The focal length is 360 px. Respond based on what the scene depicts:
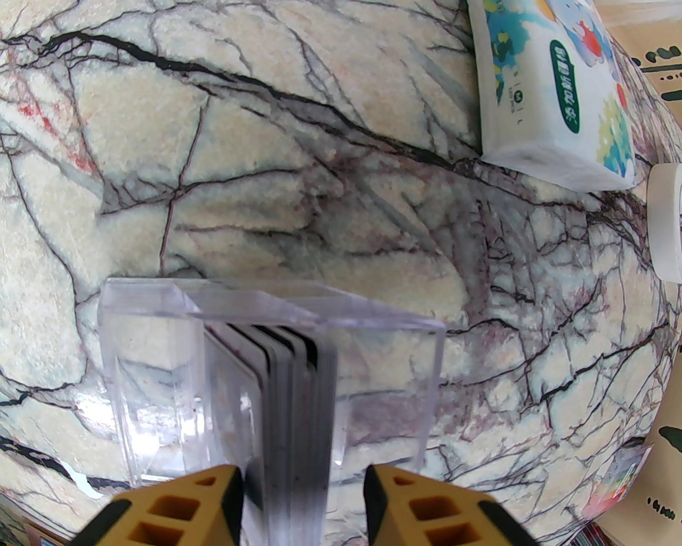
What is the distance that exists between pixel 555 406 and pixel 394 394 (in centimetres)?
13.9

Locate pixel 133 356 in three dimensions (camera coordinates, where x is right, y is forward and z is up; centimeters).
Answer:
(-7.7, 14.1, -3.5)

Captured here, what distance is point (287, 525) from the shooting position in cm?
8.5

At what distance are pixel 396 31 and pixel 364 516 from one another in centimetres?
26.6

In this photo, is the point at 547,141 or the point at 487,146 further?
the point at 487,146

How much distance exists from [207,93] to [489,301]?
0.17 meters

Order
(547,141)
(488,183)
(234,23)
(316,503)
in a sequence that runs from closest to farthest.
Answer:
(316,503) → (547,141) → (234,23) → (488,183)

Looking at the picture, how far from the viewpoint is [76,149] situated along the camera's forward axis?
125 millimetres

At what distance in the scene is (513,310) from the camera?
171 millimetres

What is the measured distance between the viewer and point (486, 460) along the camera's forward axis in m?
0.18

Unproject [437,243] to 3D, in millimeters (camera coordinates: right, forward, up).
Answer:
(59, 158, 15)

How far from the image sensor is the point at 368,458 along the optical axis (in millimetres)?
166

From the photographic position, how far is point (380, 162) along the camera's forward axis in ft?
0.49

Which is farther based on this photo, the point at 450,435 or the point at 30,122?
the point at 450,435

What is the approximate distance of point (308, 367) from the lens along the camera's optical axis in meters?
0.08

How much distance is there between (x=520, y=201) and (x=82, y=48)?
0.24m

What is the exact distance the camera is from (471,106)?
0.15m
